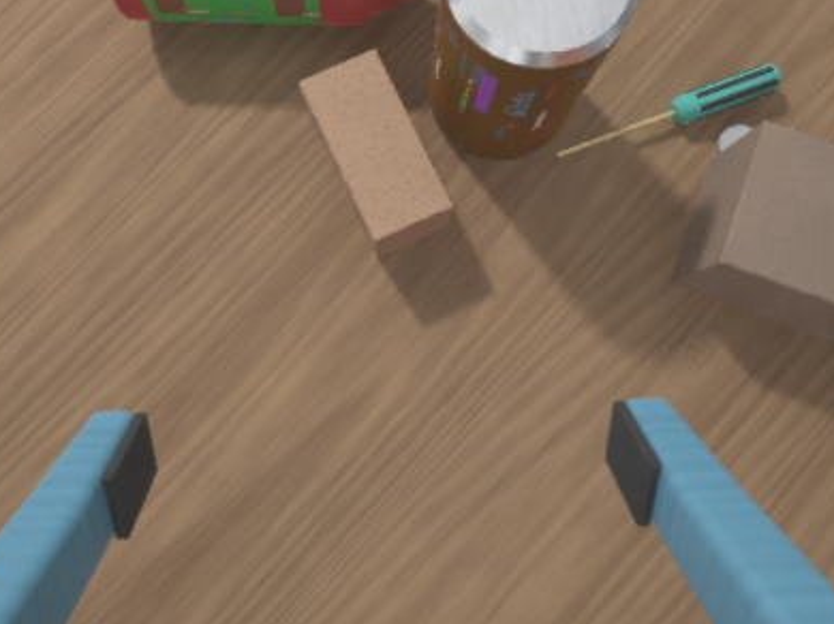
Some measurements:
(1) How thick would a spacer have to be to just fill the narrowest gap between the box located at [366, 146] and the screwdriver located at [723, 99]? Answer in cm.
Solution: Around 6.5 cm
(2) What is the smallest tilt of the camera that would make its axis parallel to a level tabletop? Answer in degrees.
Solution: Around 83 degrees
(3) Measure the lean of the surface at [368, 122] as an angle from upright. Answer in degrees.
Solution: Around 90 degrees
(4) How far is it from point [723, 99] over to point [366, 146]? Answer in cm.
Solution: Around 18.5 cm
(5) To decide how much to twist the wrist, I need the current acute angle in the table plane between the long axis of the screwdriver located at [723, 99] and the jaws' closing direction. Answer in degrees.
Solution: Around 19 degrees
